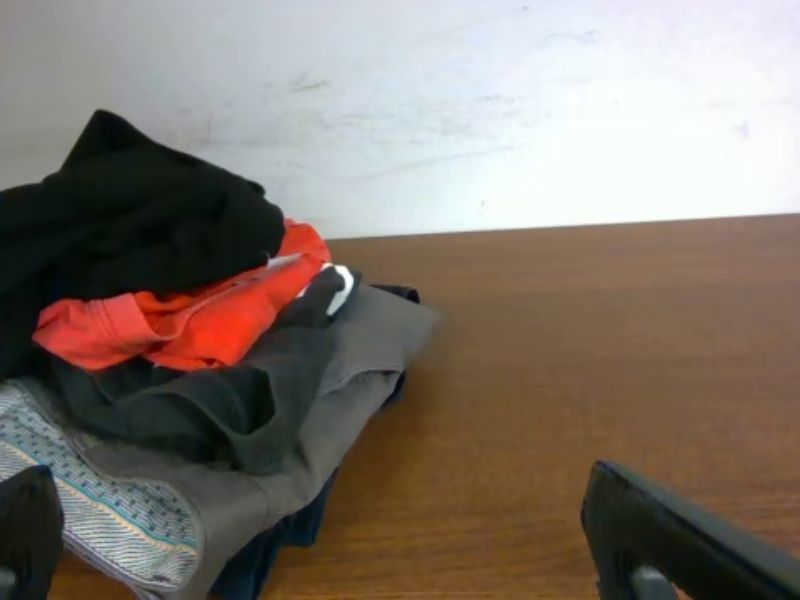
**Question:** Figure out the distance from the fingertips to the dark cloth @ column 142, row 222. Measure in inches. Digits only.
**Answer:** 8.5

